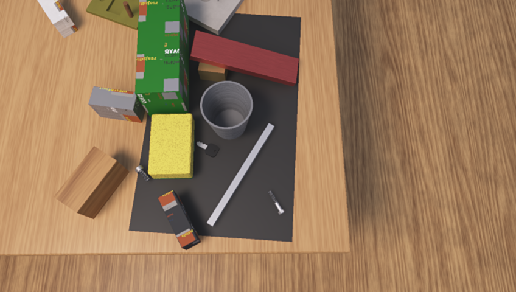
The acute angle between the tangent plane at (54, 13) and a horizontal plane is 0 deg.
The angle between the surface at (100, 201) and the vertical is 0 deg.
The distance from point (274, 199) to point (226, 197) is 0.080 m.
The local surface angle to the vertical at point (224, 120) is 90 deg.
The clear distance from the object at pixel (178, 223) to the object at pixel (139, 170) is 0.047 m.
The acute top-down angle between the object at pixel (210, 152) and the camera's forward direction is 63 deg.
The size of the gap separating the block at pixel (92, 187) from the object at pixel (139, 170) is 0.012 m.
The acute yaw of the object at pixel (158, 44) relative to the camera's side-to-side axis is 87 deg.
